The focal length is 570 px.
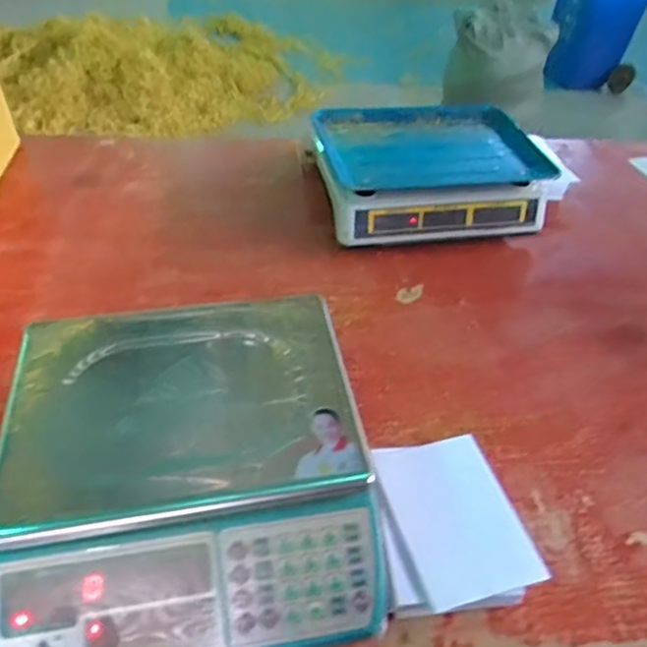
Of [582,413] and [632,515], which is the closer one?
[632,515]

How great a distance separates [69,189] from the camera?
2.950 feet

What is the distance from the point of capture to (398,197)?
31.39 inches

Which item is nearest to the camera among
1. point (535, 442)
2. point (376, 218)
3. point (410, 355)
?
point (535, 442)

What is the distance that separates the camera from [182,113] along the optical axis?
254.1 cm

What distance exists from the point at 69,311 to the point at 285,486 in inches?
16.55

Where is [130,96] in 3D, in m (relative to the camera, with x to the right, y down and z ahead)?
(-0.880, -1.032, 2.602)

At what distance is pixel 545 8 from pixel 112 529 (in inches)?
98.71

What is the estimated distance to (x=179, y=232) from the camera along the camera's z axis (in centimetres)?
83.7

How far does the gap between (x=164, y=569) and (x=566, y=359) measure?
0.522m

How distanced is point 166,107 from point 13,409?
2352 mm

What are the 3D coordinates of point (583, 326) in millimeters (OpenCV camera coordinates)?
(348, 5, 765)

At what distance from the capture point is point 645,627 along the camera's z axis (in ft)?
1.579

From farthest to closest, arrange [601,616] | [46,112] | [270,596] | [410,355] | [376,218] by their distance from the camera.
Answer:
[46,112], [376,218], [410,355], [601,616], [270,596]

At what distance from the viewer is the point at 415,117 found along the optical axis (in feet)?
2.993

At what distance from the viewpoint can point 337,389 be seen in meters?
0.529

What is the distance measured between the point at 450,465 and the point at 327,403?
146mm

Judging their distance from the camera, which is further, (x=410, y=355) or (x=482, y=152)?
(x=482, y=152)

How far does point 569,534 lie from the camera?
0.545 meters

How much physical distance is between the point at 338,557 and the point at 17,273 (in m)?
0.577

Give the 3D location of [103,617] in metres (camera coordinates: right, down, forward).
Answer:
(-0.162, 0.216, 0.421)

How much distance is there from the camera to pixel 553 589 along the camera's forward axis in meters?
0.503

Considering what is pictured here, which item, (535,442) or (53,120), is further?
(53,120)
